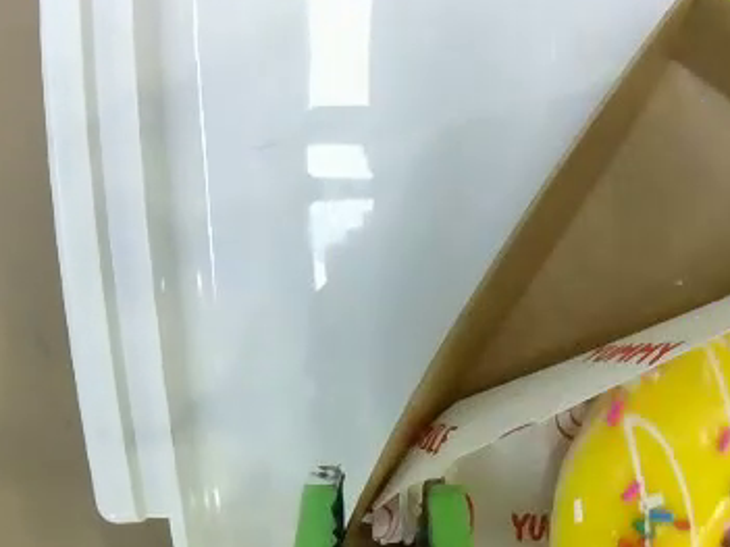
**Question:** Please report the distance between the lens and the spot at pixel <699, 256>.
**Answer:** The z-distance from the camera to the spot at pixel <699, 256> is 15.3 cm.

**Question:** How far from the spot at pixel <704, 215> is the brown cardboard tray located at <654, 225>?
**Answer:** The spot at pixel <704, 215> lies at a distance from the brown cardboard tray located at <654, 225> of about 1.2 cm.

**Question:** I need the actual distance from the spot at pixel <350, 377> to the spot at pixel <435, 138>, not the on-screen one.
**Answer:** The estimated distance from the spot at pixel <435, 138> to the spot at pixel <350, 377> is 5.6 cm.

